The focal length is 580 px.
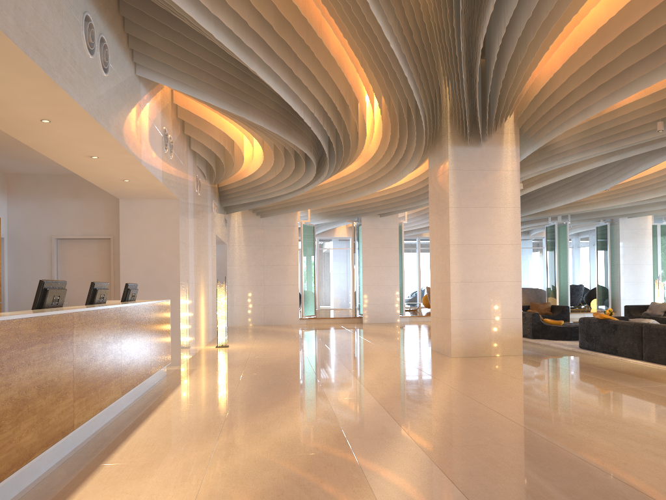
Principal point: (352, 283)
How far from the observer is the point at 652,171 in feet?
46.8

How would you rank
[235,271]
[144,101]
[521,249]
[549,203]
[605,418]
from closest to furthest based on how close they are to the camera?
[605,418] < [144,101] < [549,203] < [235,271] < [521,249]

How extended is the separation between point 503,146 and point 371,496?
776 cm

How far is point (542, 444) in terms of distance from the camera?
4267 mm

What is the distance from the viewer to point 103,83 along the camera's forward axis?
502 cm

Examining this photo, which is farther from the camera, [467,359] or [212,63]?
[467,359]

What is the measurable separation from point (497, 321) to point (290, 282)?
1039 centimetres

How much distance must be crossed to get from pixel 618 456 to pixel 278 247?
1583cm

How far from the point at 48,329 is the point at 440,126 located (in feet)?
25.6

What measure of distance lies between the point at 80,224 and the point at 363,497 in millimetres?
7518

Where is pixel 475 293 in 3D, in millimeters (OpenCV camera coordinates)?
(2044, 167, 9652)

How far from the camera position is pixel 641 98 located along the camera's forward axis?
8.68m

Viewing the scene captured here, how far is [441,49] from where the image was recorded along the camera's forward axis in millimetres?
6673

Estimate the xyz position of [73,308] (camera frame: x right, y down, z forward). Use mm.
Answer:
(-2182, 194, 4499)

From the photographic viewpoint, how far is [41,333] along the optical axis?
143 inches

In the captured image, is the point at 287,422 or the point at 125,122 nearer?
the point at 287,422

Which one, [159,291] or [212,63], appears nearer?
[212,63]

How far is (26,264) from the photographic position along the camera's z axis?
8.91 m

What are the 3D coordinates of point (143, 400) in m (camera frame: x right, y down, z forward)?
(-2.26, 1.26, 6.23)

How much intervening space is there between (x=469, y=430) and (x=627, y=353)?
5.49 metres

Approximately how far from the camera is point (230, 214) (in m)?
18.8

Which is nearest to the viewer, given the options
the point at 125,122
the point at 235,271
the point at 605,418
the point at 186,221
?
the point at 605,418

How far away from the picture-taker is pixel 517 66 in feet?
22.4
